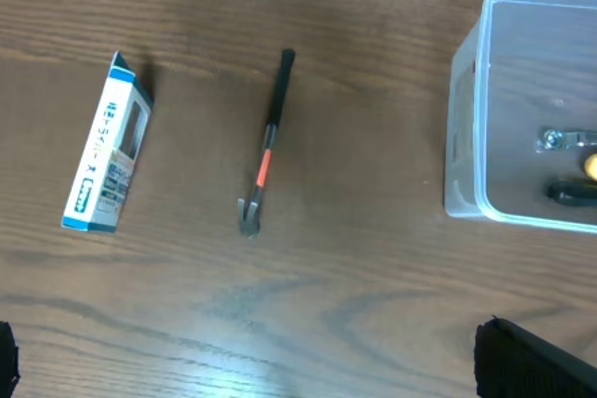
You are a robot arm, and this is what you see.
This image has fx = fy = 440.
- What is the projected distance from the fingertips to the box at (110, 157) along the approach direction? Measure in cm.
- Only counting the approach direction, the box at (110, 157) is forward of the fingertip plane by 25.2 centimetres.
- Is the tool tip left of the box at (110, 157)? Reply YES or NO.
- NO.
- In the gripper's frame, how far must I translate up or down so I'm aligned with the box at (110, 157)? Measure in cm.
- The up/down offset of the box at (110, 157) from the tool axis, in the tool frame, is 6.0 centimetres down.
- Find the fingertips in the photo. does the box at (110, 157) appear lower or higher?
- In the photo, the box at (110, 157) appears higher than the fingertips.
